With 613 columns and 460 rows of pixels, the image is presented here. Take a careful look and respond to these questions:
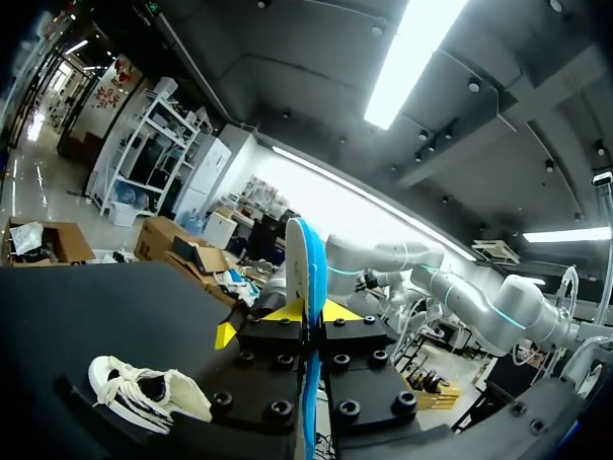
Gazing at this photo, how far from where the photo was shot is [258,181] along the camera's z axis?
203.27 inches

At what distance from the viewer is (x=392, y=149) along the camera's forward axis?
12.602 ft

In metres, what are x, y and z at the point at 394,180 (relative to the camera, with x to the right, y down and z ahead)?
(2.020, -1.122, 4.536)

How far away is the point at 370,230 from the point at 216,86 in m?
4.65

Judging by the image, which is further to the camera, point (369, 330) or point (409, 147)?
point (409, 147)

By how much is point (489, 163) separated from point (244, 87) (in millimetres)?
5002

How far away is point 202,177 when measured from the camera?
3.88m

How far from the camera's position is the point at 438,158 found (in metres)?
2.66

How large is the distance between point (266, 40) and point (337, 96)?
1.59 m

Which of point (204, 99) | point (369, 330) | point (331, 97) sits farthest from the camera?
point (204, 99)

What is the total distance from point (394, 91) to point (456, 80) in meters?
1.07

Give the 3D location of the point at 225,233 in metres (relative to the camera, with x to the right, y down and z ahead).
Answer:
(-1.534, 0.075, 3.857)

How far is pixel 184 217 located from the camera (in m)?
3.75

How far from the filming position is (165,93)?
2.05 metres

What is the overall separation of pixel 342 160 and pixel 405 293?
3898 millimetres

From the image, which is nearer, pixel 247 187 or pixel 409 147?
pixel 409 147

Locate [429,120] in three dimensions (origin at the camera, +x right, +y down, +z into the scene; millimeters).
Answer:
(1818, -1628, 2499)

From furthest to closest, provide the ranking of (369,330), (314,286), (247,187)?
(247,187) > (314,286) > (369,330)

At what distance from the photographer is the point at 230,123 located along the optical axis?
466.5cm

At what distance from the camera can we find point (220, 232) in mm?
3840

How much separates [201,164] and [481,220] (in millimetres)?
6464

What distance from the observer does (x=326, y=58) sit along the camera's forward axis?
2.34 meters

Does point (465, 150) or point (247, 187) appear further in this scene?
point (247, 187)
